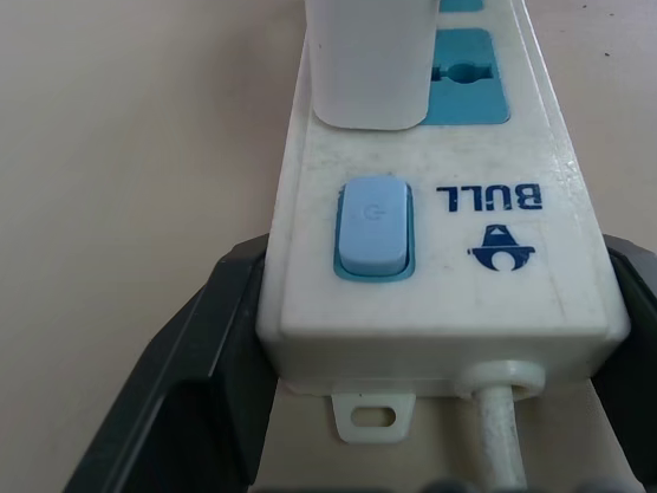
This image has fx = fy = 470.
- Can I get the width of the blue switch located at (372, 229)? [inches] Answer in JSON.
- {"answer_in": 0.5}
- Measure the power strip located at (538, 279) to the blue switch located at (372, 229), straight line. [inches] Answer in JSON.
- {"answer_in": 1.1}
